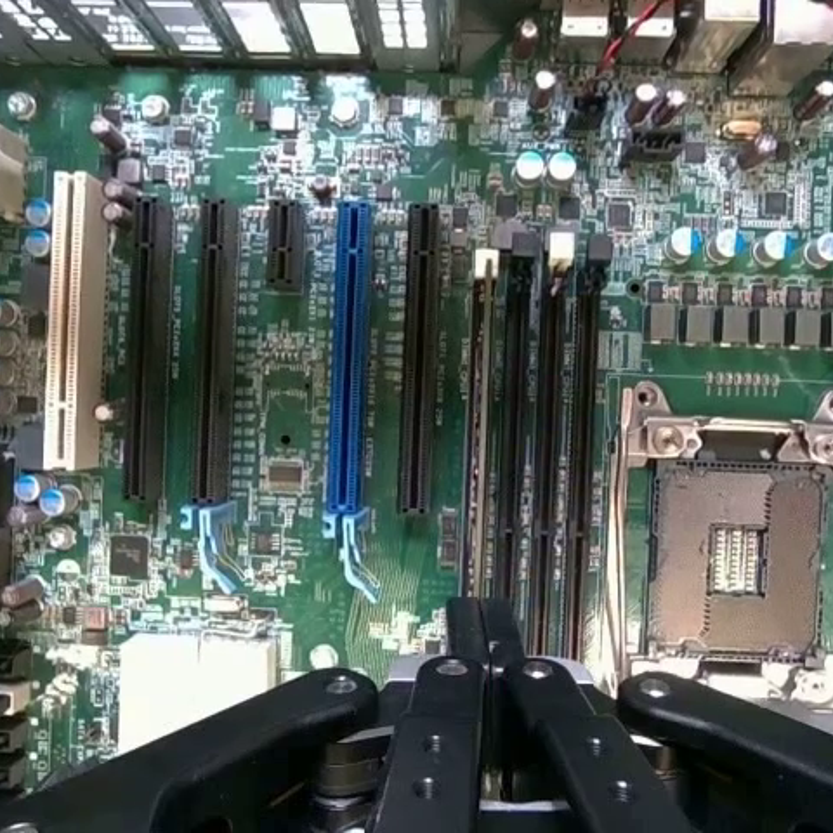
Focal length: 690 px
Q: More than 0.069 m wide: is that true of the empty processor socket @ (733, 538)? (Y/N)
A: N.
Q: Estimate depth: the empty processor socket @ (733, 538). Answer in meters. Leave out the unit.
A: 0.200
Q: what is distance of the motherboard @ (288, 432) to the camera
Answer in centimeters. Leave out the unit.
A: 20.7
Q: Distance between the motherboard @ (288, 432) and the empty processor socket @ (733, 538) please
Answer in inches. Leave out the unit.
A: 5.3
